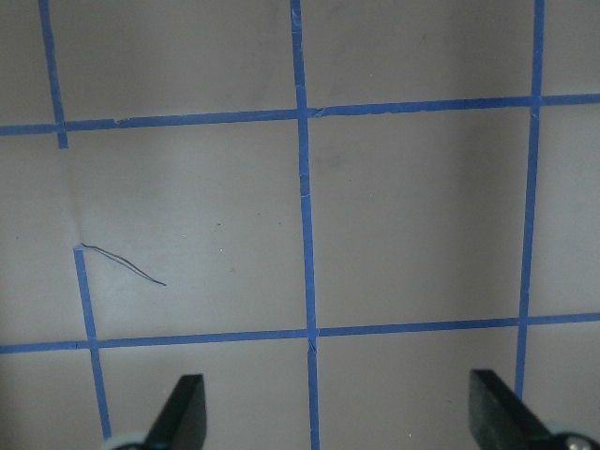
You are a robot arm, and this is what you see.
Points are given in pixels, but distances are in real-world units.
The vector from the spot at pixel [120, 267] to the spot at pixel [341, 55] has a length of 32 cm.
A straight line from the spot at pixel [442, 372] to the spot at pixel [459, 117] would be 29 cm long.
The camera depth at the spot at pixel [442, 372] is 51 cm.
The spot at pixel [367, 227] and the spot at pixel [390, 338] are 13 cm apart.
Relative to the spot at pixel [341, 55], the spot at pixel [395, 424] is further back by 9 cm.
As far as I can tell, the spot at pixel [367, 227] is 47 cm from the camera.
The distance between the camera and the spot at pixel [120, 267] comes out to 48 cm.
